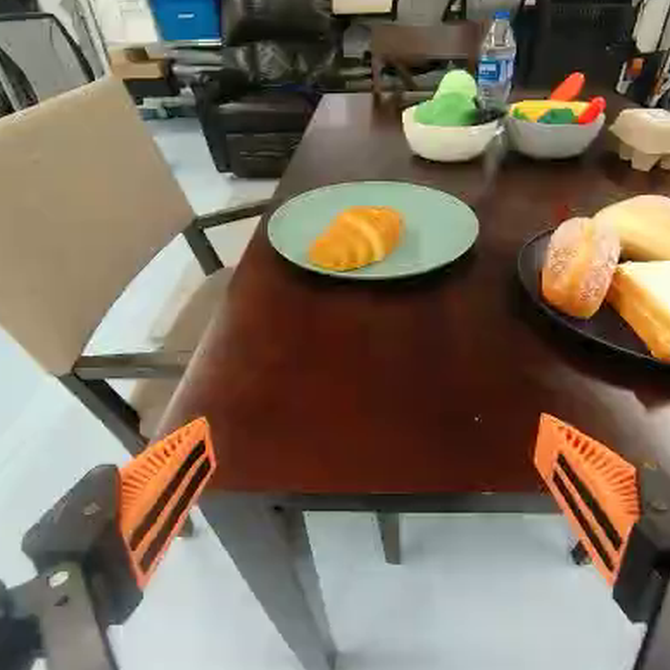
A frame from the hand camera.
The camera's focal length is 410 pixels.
Horizontally in the camera view, the space between the beige armchair at (x=45, y=209) and the golden croissant at (x=358, y=235) lies on which side of the beige armchair at (x=45, y=209), left or right?

right

When the bottle at (x=496, y=59) is spotted after the beige armchair at (x=45, y=209) during a straight side-to-side glance across the photo, toward which side, left or right, is the glance moving?

right

Two claims: the golden croissant at (x=358, y=235) is to the left of the bottle at (x=496, y=59), or the golden croissant at (x=358, y=235) is to the right of the bottle at (x=496, y=59), from the camera's view. Which direction appears in the true claim: left or right?

left

If something struck the pale green plate at (x=441, y=228) on its left as seen in the photo, would the pale green plate at (x=441, y=228) move toward the edge or the middle of the frame?

the edge

